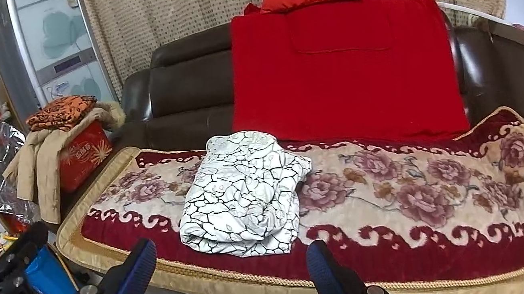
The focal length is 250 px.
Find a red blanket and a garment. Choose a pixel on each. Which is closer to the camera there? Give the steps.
Red blanket: at (365, 66), depth ≈ 73.0 cm
Garment: at (242, 203), depth ≈ 48.4 cm
Compare the depths: 48.4 < 73.0
Closer: garment
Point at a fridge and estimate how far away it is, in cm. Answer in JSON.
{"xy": [48, 57], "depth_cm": 103.7}
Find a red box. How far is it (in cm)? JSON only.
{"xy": [91, 147], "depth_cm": 97.1}
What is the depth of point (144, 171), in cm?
99.6
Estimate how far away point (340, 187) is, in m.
0.557
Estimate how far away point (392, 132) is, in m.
0.695
